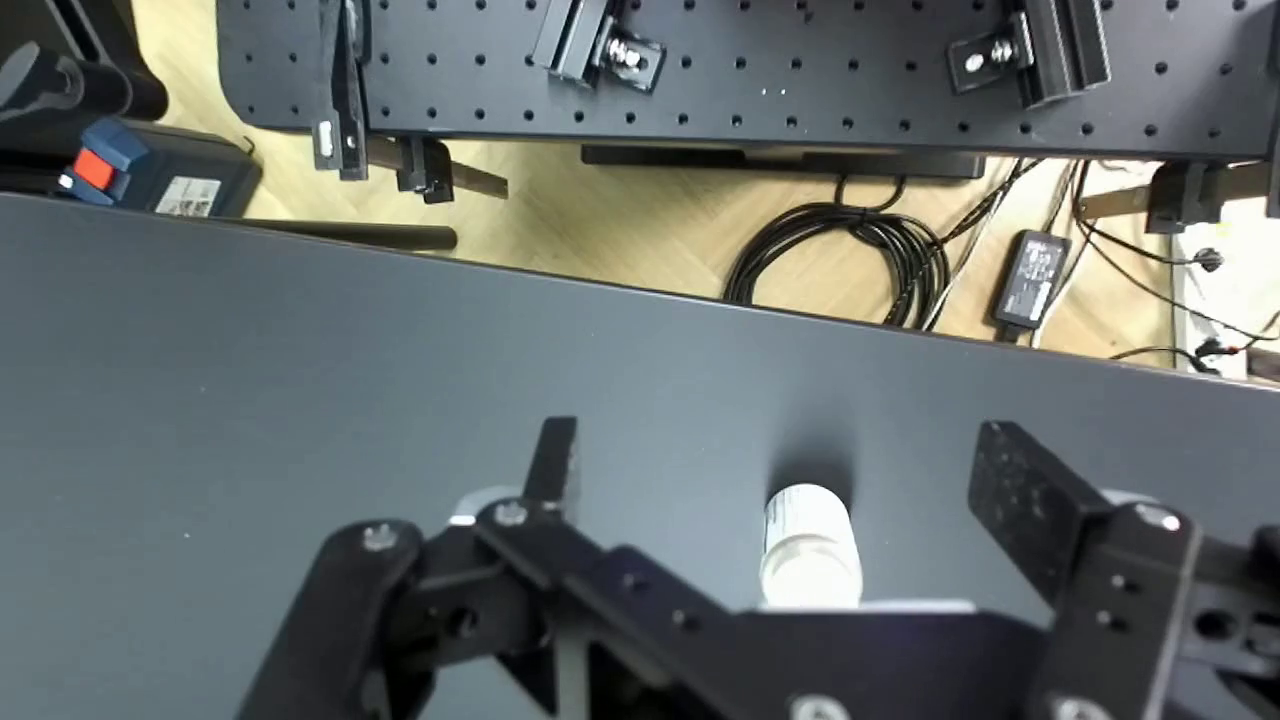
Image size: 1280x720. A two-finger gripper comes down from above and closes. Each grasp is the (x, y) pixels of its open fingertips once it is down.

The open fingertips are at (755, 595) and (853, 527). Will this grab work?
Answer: Yes

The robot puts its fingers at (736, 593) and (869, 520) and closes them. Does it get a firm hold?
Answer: Yes

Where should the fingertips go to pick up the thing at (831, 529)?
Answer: [[730, 526], [891, 600]]

